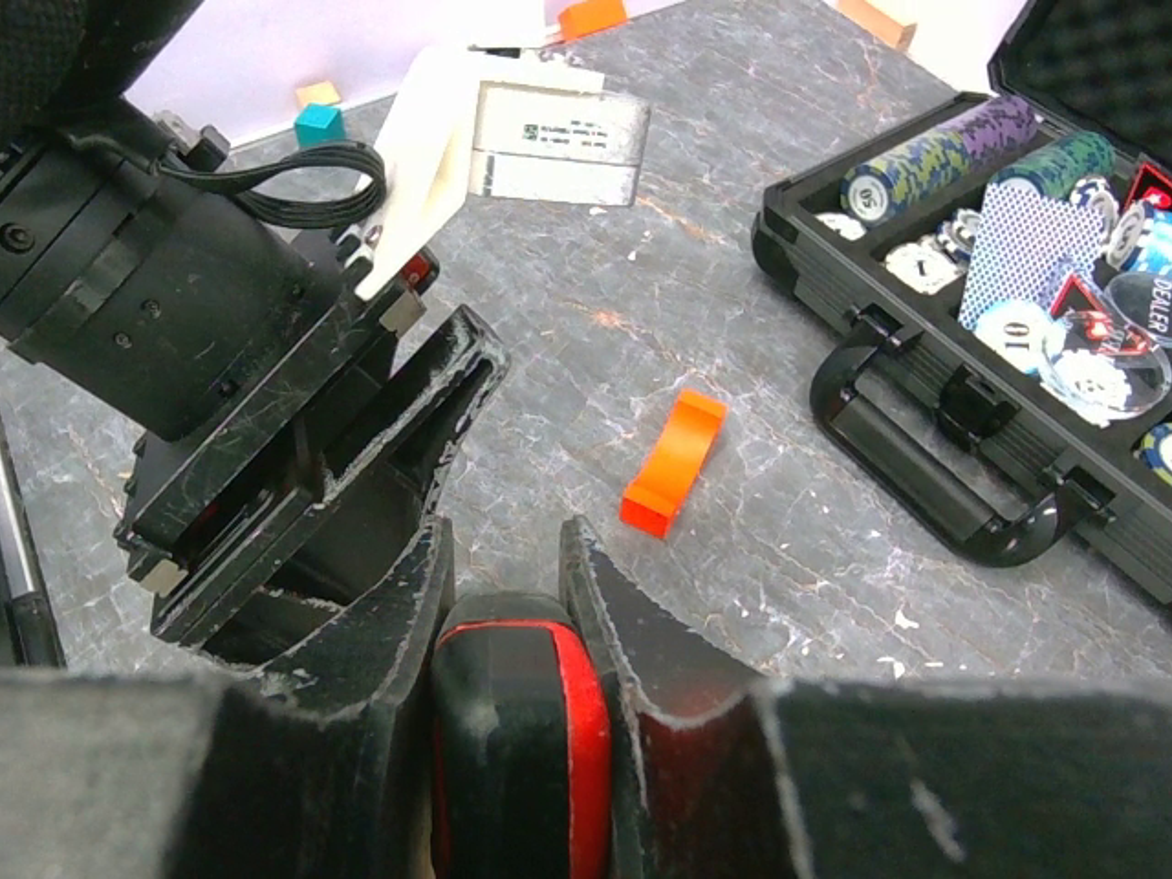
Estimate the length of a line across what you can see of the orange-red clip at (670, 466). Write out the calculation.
True size ≈ 7.8 cm
Endpoints: (638, 526), (708, 398)
Size in the image = √((708 - 638)² + (526 - 398)²) = 146 px
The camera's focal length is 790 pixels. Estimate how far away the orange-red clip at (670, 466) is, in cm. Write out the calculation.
Depth = focal length × true size / size in the image = 790 × 7.8 / 146 = 42.2 cm
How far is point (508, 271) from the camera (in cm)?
50.0
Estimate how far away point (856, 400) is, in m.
0.41
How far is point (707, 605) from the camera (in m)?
0.38
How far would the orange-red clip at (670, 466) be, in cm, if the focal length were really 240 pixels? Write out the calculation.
Depth = focal length × true size / size in the image = 240 × 7.8 / 146 = 12.8 cm
